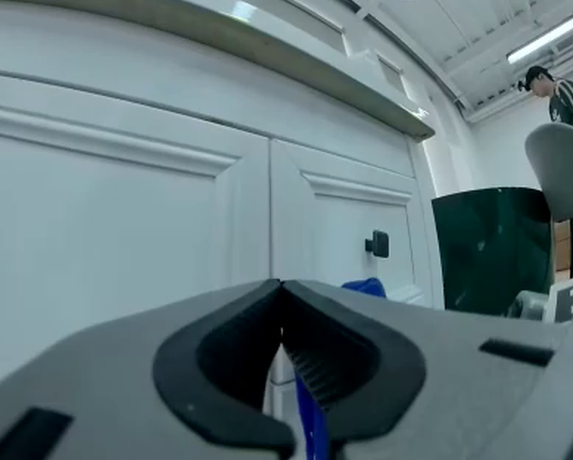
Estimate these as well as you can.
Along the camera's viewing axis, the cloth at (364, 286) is 14.9 cm out.
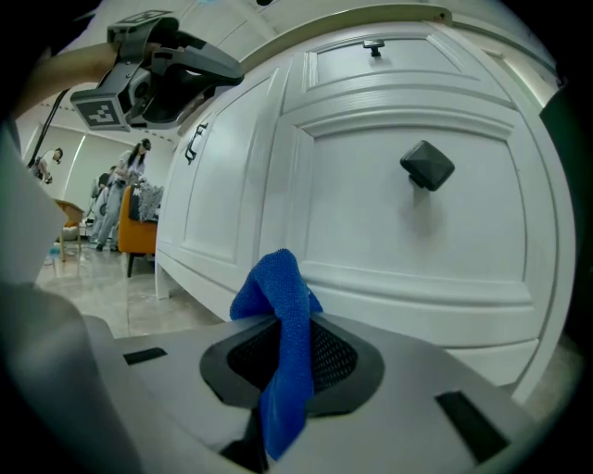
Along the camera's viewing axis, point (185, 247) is 25.7 cm out.
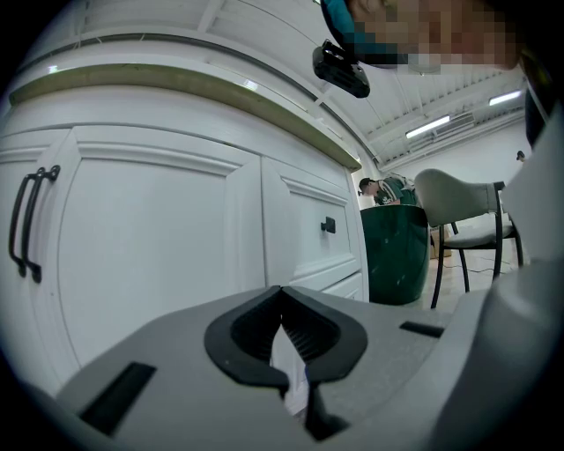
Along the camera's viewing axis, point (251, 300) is 8.1 cm out.
